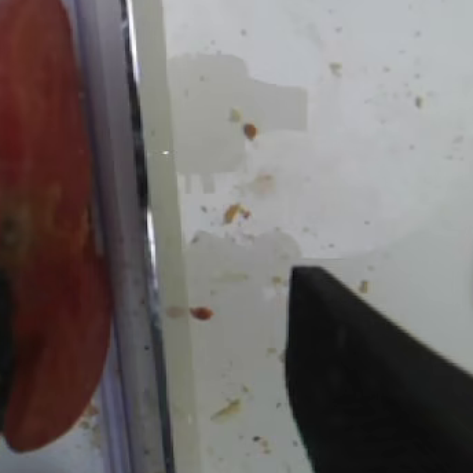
Operator: Give me the in-plane correction for aiming the gripper at the tomato slice located at <24, 158>. Report lengths in centimeters.
Robot: 2.4 cm left and 2.4 cm up to line up with the tomato slice located at <24, 158>.
Operator: In the approach direction, what's the distance between the fingertips and the tomato slice located at <24, 158>, in centimeters?
Robot: The tomato slice located at <24, 158> is 1.7 cm ahead.
